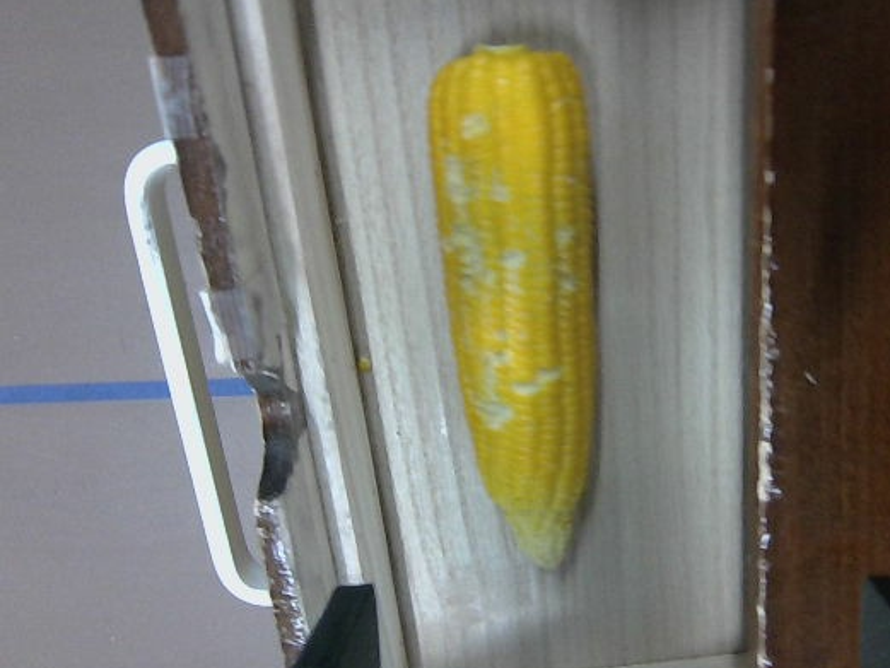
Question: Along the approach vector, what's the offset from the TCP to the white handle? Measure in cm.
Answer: 9.4

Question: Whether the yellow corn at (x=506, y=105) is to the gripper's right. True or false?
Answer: false

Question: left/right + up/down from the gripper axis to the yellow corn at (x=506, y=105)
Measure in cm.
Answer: left 2.6 and up 10.9

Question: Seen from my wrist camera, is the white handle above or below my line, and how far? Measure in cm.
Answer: up 6.6

